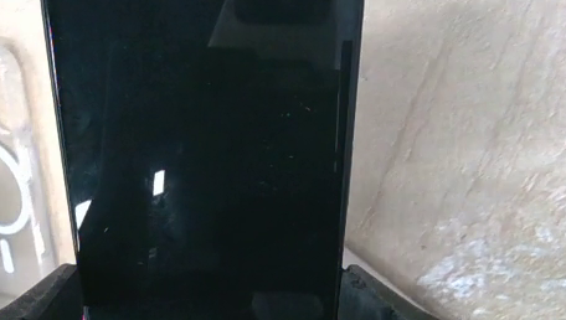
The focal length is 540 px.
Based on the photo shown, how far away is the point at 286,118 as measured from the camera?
127 mm

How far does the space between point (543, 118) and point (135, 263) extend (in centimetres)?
13.4

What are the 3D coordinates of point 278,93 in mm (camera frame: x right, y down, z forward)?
(-1, -15, 125)

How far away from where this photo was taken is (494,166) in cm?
19.0

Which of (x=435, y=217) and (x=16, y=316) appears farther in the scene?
(x=435, y=217)

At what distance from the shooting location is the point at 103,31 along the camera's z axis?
12.0 cm

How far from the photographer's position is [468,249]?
0.20 meters

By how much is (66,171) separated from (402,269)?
13.4cm

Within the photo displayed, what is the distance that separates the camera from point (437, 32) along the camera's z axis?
0.18 meters

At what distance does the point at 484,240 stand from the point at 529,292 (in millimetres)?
24

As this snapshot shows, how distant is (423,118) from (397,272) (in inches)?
2.36

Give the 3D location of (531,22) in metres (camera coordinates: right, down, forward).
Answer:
(0.074, -0.040, 0.176)

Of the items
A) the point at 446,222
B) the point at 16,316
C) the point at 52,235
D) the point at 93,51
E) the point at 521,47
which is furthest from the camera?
the point at 52,235

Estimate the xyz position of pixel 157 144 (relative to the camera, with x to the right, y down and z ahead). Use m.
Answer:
(-0.030, -0.004, 0.128)

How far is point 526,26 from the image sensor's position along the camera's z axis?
0.18m

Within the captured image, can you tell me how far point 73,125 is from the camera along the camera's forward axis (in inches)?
4.96

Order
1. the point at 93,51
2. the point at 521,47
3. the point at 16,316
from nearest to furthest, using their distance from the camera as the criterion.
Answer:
1. the point at 16,316
2. the point at 93,51
3. the point at 521,47

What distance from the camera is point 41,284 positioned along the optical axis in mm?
118

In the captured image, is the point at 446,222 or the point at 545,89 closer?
the point at 545,89

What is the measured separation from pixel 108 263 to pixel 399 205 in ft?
0.37

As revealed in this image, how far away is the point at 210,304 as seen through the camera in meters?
0.14

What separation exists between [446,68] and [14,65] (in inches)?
7.52

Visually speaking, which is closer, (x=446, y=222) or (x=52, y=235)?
(x=446, y=222)
